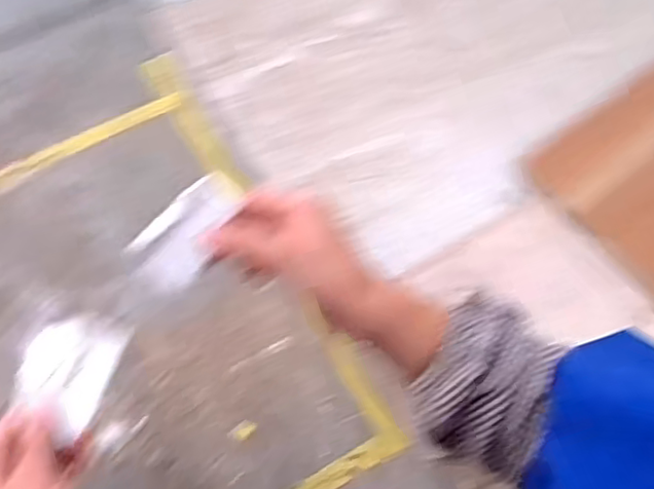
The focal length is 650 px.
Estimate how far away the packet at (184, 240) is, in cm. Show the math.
Opposite edges: (141, 281), (239, 186)
Actual size ≈ 8.7 cm
Size in pixels = √((239 - 141)² + (281 - 186)²) = 136 px
Depth = focal length · actual size / size in pixels = 650 · 8.7 / 136 = 41.6 cm
